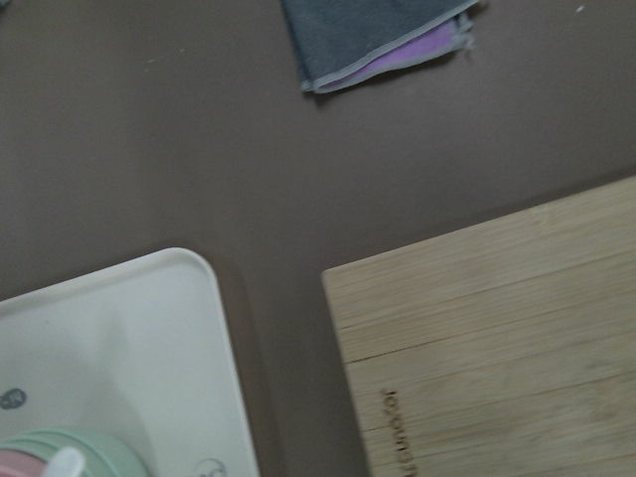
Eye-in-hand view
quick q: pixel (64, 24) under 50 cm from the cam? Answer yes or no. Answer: yes
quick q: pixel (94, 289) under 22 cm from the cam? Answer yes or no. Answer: no
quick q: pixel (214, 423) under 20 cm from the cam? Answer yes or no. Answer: no
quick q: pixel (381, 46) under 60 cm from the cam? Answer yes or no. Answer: yes
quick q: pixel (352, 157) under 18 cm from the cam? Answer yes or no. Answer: no
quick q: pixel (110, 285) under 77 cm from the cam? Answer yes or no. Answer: yes
